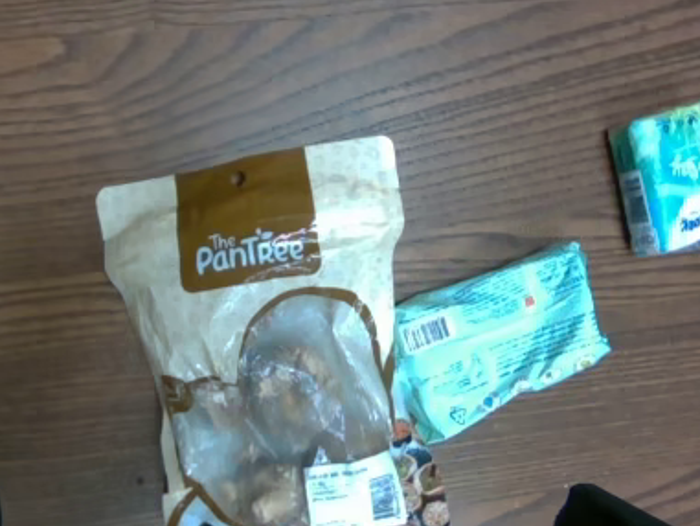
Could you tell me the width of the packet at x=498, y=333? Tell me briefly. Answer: From the image, the width of the packet at x=498, y=333 is estimated at 6.6 centimetres.
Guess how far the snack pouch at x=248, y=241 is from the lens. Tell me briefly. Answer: The range from the camera to the snack pouch at x=248, y=241 is 29.0 centimetres.
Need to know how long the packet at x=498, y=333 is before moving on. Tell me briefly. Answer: Measured along its longest side, the packet at x=498, y=333 is about 10.7 centimetres.
